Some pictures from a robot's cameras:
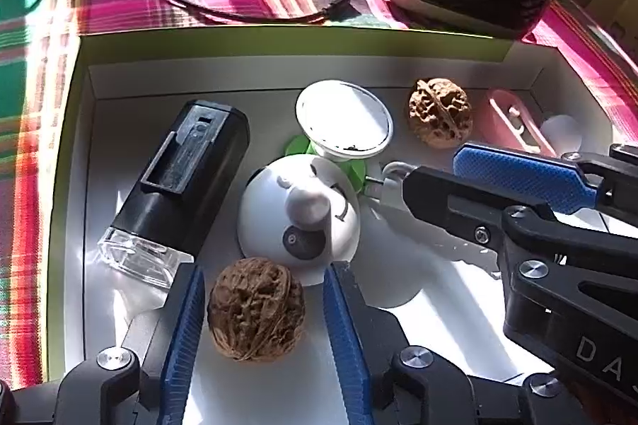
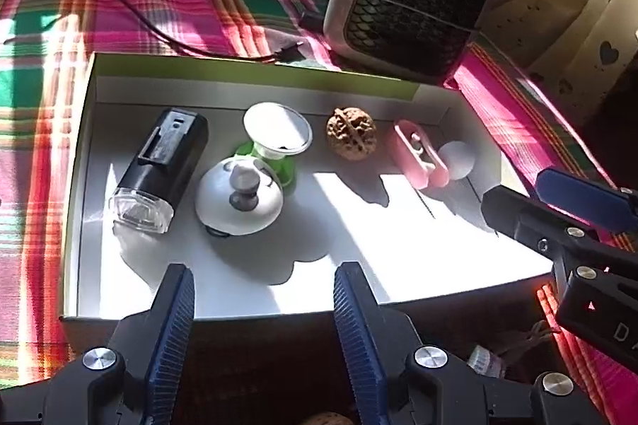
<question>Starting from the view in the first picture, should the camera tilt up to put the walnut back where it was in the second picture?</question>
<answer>no</answer>
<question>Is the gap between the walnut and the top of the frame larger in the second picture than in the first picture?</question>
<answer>no</answer>
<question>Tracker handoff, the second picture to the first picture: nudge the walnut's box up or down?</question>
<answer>down</answer>
